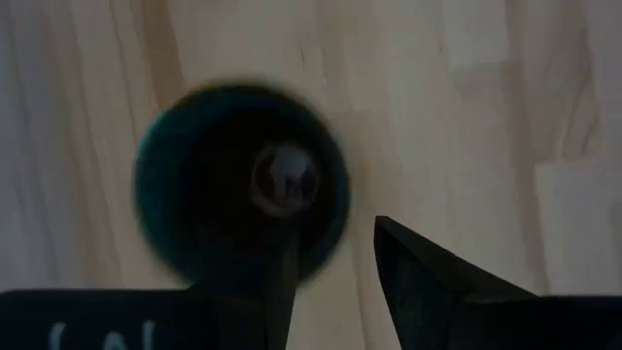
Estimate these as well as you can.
Question: Pixel (553, 144) and pixel (35, 236): which is further from the camera?
Answer: Pixel (35, 236).

Question: Measure how far pixel (553, 144) and pixel (270, 214) are from each other.
Answer: ~21.1 centimeters.

Question: Depth to pixel (392, 34), please.
Answer: ~23.0 centimeters.

